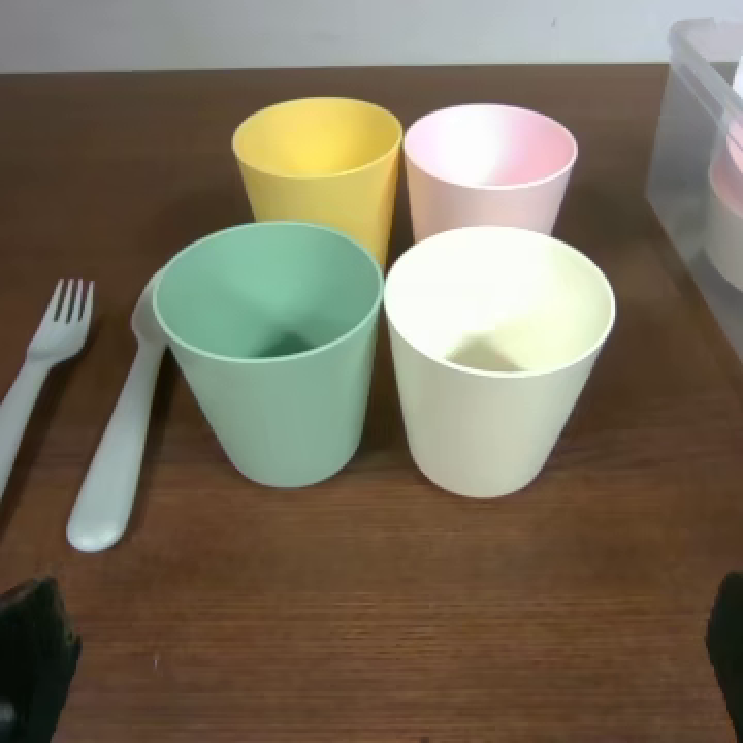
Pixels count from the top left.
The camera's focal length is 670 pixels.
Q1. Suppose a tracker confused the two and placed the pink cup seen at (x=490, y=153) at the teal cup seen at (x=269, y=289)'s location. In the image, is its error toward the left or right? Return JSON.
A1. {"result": "left"}

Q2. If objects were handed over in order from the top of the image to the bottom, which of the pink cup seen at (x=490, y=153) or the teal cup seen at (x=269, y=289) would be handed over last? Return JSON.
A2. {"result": "the teal cup"}

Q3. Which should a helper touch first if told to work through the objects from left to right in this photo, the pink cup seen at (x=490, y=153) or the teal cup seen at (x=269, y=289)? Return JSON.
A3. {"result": "the teal cup"}

